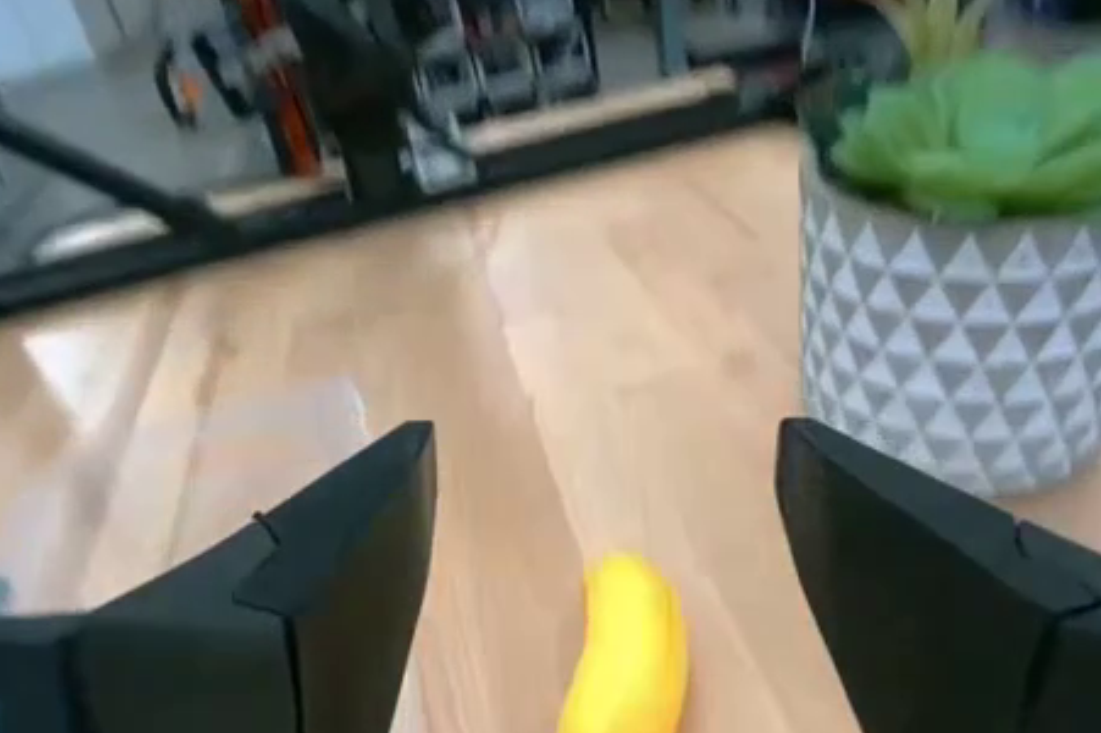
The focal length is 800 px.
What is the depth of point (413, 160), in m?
0.695
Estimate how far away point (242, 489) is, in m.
0.417
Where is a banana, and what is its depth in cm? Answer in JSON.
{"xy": [628, 651], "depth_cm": 26.3}
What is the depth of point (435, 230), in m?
0.656
